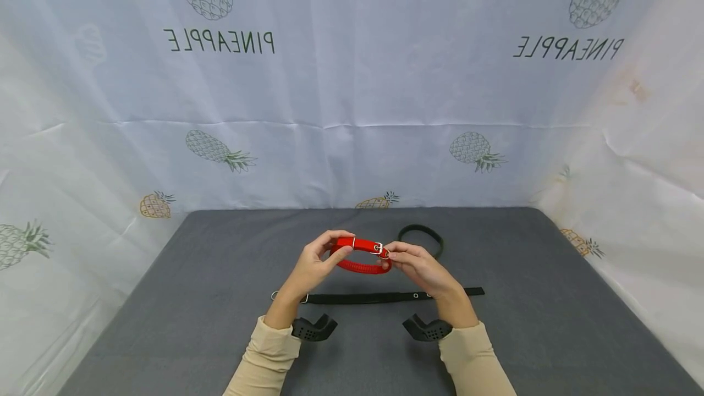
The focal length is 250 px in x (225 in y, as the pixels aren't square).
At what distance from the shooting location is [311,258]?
37.9cm

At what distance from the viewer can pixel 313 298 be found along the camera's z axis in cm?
50.3

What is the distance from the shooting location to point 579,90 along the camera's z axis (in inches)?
19.41

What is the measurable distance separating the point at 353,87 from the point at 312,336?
47.2 centimetres

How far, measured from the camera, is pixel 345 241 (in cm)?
39.9

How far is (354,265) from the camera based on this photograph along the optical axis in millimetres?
461

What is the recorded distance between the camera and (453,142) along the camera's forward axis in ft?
1.94

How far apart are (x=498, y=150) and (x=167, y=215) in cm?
91.8

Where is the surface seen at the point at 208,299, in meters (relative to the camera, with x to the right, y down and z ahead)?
(-0.292, 0.228, 0.511)

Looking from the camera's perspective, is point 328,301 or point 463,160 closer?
point 328,301

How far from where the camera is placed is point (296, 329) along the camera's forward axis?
1.193 feet

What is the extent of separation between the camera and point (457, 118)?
0.55 m

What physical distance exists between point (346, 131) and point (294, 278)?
0.35 m

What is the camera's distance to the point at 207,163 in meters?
0.61

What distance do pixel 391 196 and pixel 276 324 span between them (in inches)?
17.74

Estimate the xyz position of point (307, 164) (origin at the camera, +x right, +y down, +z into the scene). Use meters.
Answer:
(-0.109, -0.089, 0.615)

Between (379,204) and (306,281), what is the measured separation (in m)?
0.40

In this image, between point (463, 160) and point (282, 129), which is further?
point (463, 160)

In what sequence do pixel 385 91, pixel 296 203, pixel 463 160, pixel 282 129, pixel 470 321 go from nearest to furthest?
1. pixel 470 321
2. pixel 385 91
3. pixel 282 129
4. pixel 463 160
5. pixel 296 203

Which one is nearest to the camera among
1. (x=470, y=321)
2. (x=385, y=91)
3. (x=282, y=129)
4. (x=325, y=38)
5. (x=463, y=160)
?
(x=470, y=321)

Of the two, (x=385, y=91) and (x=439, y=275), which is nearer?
(x=439, y=275)

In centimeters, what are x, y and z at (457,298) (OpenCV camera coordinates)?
(15.5, 16.4, 37.2)

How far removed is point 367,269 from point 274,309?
6.85 inches
